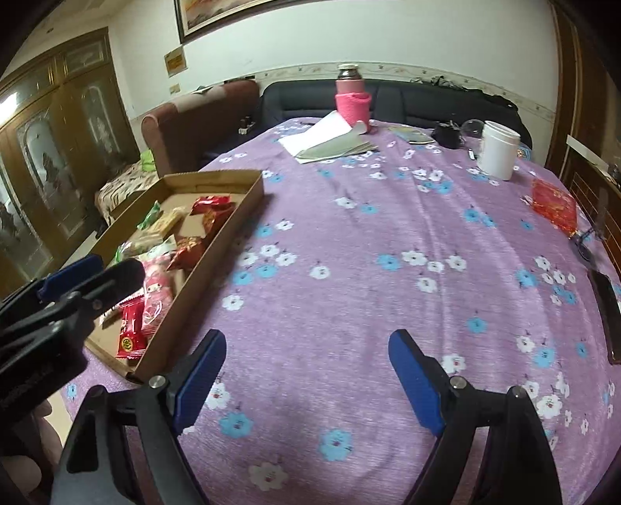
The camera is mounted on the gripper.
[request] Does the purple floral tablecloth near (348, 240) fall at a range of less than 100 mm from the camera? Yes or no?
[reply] no
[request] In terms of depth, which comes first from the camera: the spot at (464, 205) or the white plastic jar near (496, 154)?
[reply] spot at (464, 205)
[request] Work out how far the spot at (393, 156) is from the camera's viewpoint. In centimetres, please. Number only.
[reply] 43.1
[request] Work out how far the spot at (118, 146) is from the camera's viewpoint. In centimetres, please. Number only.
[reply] 210.9
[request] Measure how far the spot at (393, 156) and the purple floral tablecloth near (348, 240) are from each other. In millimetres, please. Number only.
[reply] 274
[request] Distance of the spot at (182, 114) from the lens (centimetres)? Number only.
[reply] 107.7
